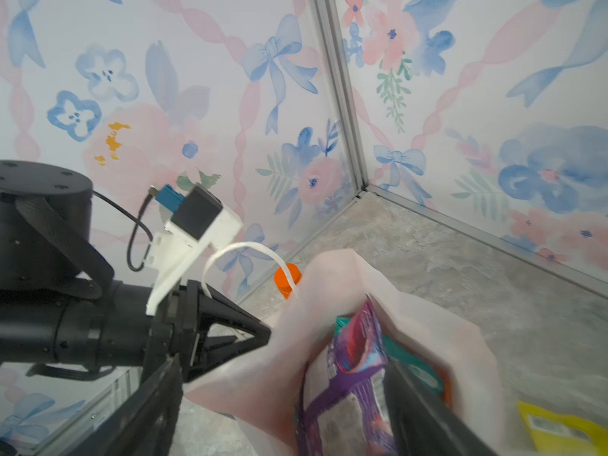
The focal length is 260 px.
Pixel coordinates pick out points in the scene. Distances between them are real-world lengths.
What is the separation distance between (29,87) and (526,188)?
0.745 metres

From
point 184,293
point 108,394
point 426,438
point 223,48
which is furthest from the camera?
point 108,394

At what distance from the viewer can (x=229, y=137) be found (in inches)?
19.88

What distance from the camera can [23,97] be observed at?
31.1 cm

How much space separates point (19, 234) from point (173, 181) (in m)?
0.369

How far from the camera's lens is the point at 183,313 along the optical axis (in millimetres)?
181

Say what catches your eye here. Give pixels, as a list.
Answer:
- teal packet (412,363)

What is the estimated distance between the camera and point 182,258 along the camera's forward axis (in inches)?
7.25

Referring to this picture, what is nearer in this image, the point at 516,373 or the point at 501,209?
the point at 516,373

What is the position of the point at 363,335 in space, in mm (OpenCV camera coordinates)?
(60, 107, 275)

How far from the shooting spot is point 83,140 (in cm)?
36.5

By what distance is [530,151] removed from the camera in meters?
0.411

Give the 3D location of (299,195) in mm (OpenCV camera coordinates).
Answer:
(-18, -80, 678)

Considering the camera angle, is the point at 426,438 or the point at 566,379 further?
the point at 566,379

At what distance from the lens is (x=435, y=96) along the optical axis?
1.545 ft

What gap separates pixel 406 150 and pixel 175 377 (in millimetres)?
611

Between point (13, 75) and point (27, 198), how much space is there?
13.15 inches

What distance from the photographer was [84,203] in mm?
152
